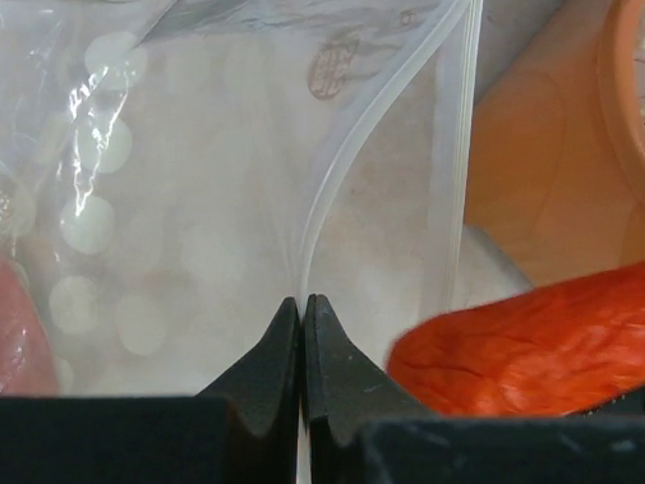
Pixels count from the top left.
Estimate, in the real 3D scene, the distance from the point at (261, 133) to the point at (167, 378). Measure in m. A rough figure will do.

About 0.15 m

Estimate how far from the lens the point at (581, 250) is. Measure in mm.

About 307 mm

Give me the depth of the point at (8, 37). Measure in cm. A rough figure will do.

About 30 cm

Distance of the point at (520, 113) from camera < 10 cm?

Nope

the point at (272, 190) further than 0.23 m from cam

Yep

